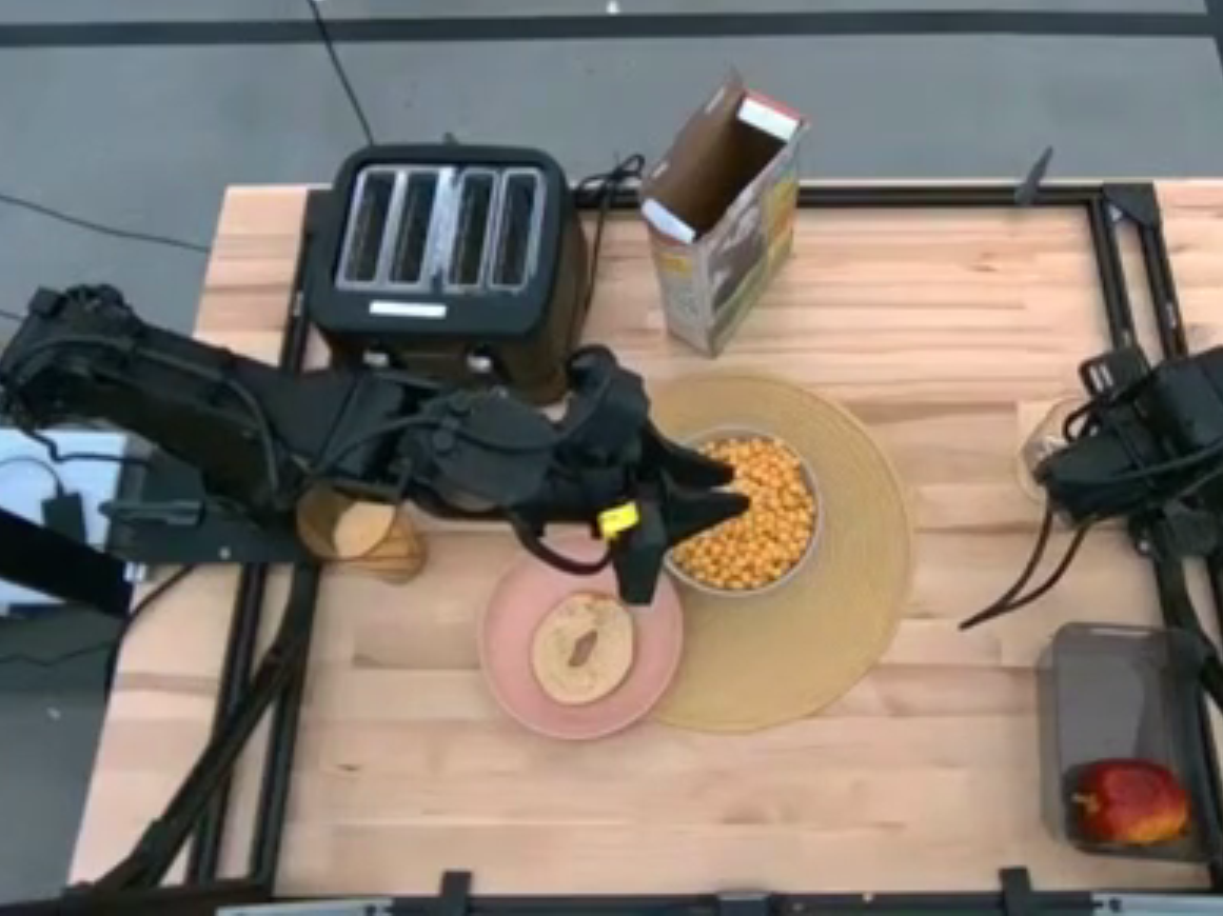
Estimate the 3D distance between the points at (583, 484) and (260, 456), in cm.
41.0
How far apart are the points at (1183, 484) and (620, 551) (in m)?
0.402
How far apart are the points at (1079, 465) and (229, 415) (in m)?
0.584
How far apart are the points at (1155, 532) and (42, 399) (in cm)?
83.4
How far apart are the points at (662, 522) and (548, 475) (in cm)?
8.6
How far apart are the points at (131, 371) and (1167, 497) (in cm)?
78.0
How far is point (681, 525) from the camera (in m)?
0.660
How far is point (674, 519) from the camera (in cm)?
65.9
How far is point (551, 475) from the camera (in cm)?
62.9
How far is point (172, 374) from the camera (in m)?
0.621
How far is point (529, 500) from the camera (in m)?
0.629
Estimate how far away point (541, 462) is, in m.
0.623
